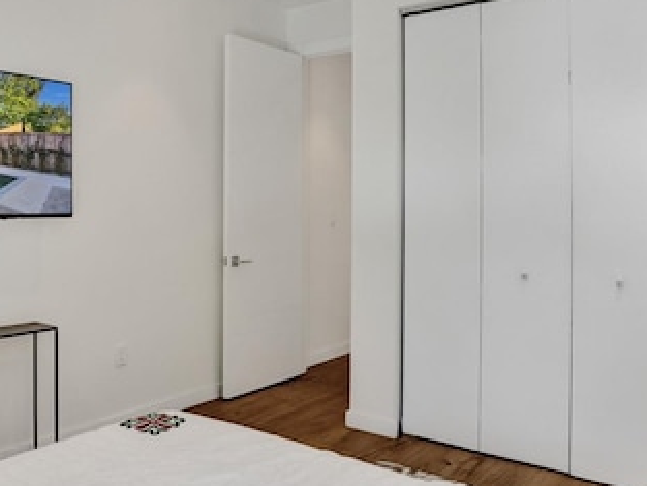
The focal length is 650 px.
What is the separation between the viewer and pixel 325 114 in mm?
5480

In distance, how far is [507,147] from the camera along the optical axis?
132 inches

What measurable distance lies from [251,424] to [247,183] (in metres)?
1.53

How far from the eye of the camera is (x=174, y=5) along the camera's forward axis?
3844mm

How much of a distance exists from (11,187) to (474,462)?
2682mm

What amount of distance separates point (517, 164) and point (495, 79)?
46 cm

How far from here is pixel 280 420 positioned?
3.92 m

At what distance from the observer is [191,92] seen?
3.99m

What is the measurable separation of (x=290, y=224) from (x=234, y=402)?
1293 mm

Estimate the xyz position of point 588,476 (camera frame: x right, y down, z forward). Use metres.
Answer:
(1.23, 1.09, 3.24)

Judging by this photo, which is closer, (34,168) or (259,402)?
(34,168)

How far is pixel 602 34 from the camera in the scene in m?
3.12

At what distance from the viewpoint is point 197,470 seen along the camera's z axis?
1.80 m

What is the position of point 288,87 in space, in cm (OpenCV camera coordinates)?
(-26, -111, 456)

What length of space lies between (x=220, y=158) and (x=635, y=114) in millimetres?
2398

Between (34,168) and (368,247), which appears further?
(368,247)

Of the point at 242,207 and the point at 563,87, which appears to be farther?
the point at 242,207

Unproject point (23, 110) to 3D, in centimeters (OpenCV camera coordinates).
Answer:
(-147, -65, 300)

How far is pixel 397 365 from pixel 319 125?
7.90 feet

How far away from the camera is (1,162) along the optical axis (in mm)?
2916

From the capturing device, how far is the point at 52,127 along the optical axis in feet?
10.3
